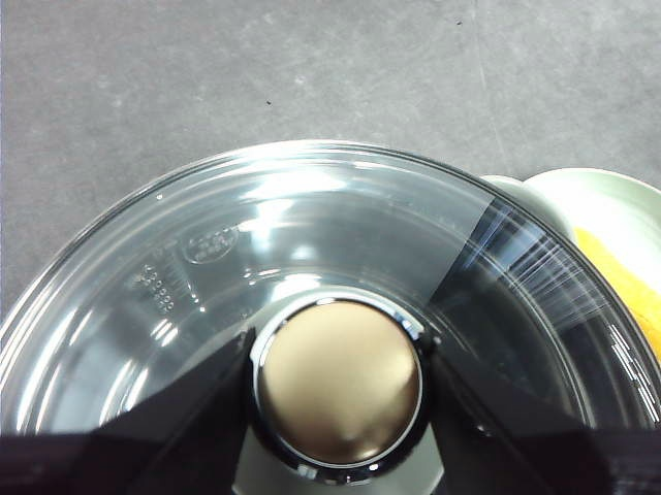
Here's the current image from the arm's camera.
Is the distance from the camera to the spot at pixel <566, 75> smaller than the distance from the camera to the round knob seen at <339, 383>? No
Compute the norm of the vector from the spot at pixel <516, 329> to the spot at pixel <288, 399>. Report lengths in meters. Close to 0.113 meters.
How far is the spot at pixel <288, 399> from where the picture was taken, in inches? The spot at pixel <288, 399> sits about 4.2 inches away.
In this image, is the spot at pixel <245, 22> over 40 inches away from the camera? No
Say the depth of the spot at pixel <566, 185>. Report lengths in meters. About 0.385 meters from the camera.
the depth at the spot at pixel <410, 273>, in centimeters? Looks like 19.8 centimeters.
